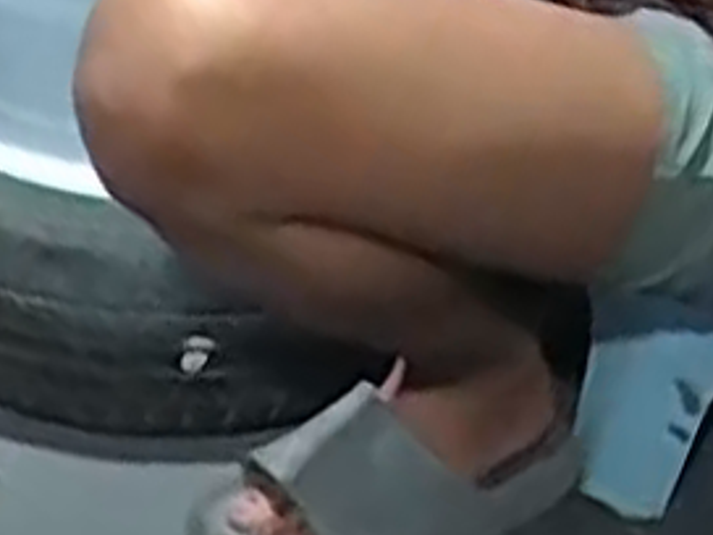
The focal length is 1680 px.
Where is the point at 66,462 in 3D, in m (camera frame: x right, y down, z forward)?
(-0.199, 0.134, 1.150)

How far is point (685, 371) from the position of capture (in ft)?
3.58

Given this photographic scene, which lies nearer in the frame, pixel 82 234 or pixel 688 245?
pixel 688 245

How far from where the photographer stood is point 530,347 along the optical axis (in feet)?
3.53

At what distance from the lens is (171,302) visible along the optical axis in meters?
1.11

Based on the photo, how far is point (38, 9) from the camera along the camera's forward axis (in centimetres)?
111.6

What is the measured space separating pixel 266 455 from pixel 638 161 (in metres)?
0.35

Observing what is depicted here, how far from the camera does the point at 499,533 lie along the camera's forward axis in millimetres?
1105

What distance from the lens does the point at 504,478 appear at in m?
1.12

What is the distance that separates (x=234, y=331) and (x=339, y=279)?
0.882 feet

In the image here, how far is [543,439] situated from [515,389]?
0.150 feet

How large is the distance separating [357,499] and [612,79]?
1.084ft

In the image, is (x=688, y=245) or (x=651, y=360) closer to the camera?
(x=688, y=245)

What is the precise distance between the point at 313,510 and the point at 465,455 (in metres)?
0.12

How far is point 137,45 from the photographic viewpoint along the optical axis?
0.75 metres

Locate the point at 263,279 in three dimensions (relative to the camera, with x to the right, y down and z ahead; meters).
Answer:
(-0.047, 0.006, 0.855)

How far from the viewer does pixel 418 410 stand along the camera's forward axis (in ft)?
3.58

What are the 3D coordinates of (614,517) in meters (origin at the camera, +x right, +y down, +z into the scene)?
(0.175, 0.169, 1.158)

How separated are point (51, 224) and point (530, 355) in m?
0.32

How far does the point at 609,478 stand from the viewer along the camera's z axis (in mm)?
1144
